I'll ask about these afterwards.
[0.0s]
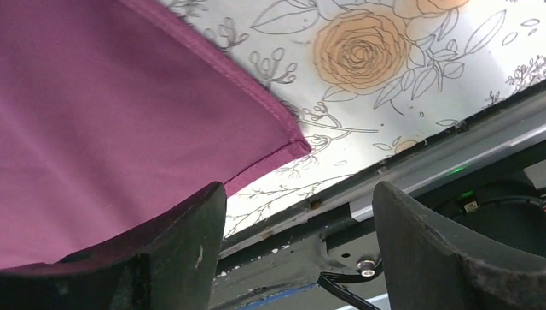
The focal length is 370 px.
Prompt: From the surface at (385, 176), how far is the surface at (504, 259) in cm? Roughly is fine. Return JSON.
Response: {"answer_cm": 15}

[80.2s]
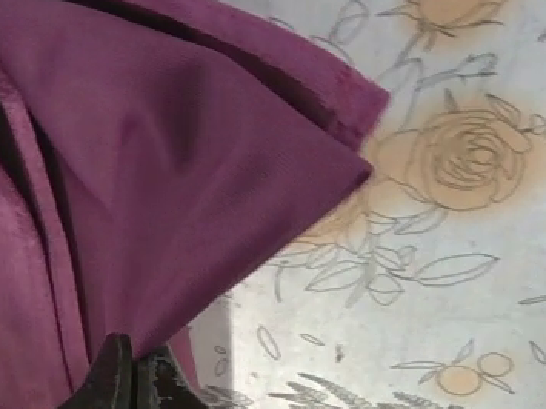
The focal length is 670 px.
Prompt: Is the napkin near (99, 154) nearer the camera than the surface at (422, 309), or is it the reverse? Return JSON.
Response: {"answer": "napkin near (99, 154)"}

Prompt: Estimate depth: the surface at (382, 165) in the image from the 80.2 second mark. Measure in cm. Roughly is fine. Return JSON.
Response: {"answer_cm": 18}

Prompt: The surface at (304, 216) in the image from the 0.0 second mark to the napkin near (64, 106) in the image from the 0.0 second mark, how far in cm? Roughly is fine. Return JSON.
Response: {"answer_cm": 15}

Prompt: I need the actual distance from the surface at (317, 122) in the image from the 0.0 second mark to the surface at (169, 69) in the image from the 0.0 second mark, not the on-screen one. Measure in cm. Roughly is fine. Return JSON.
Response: {"answer_cm": 7}

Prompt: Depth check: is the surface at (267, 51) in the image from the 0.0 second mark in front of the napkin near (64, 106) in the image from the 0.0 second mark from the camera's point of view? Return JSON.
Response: {"answer": true}

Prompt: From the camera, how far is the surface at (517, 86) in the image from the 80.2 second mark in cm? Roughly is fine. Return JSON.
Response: {"answer_cm": 17}

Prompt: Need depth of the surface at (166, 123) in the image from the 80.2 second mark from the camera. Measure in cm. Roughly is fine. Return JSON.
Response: {"answer_cm": 16}

